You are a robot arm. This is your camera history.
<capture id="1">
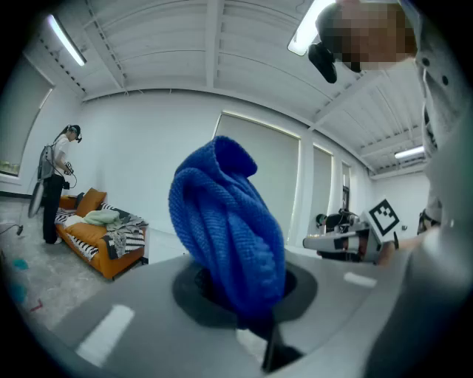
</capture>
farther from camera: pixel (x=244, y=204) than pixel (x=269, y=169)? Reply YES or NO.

NO

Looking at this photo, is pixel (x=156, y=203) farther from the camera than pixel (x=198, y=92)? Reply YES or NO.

NO

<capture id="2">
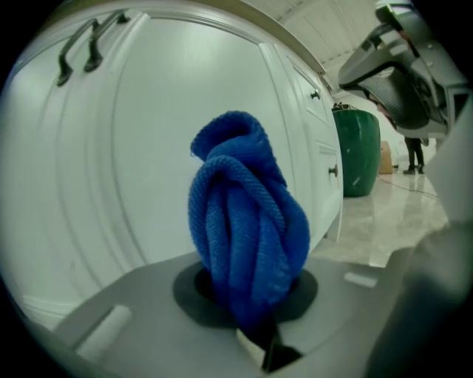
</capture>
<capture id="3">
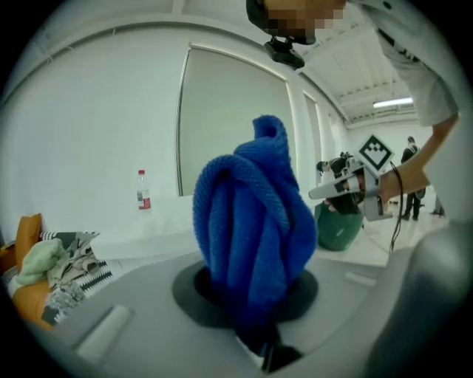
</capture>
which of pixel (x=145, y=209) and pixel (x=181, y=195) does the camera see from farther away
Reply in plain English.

Pixel (x=181, y=195) lies farther out.

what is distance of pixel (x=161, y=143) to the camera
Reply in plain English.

Around 2.0 ft.

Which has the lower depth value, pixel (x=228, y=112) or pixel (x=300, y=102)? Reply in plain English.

Should be pixel (x=228, y=112).

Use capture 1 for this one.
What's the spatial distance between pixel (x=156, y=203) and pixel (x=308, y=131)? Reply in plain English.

It's about 9.3 ft.

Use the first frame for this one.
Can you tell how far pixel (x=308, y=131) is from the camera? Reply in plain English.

Roughly 6.2 ft.

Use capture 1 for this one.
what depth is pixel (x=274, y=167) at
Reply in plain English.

5.8 ft from the camera.

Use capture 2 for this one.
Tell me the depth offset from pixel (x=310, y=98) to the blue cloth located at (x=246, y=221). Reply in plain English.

Just about -0.5 ft.

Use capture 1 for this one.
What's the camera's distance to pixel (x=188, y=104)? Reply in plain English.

Approximately 4.8 ft.

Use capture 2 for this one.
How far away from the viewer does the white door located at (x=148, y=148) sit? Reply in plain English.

0.2 ft, roughly.

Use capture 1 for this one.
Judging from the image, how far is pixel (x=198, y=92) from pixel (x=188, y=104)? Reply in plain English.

That's roughly 1.1 ft.

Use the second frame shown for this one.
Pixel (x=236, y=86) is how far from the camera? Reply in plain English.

Approximately 0.3 ft.

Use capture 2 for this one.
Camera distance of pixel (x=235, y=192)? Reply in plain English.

That's 0.2 ft.

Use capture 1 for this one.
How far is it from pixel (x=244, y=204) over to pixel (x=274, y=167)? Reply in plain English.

The distance is about 6.1 ft.

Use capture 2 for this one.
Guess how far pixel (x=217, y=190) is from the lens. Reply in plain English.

The depth is 0.2 ft.

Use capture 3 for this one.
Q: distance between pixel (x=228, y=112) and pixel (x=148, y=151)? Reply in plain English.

It comes to 2.7 ft.

